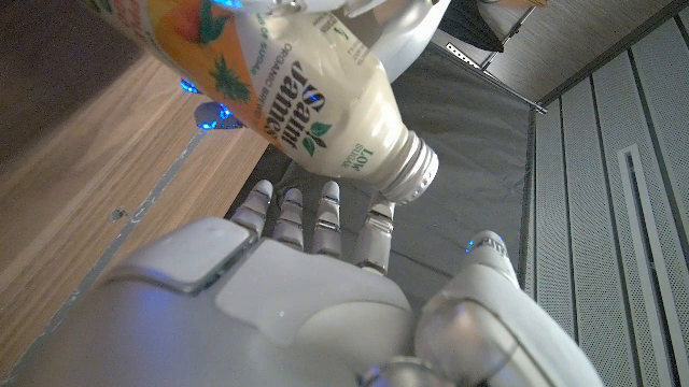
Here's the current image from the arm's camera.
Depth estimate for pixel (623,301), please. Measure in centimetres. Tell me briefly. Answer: About 111.1 centimeters.
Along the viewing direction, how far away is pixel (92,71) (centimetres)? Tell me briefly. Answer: Roughly 16.0 centimeters.
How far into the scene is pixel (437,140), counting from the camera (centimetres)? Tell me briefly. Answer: 79.5 centimeters or so.
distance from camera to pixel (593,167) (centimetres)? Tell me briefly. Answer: That's 144.3 centimeters.
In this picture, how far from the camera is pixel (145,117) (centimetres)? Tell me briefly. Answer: Close to 21.7 centimeters.
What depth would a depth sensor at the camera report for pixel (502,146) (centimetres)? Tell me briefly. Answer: Approximately 87.8 centimeters.
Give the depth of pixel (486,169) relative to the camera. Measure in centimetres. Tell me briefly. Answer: It's roughly 82.2 centimeters from the lens.
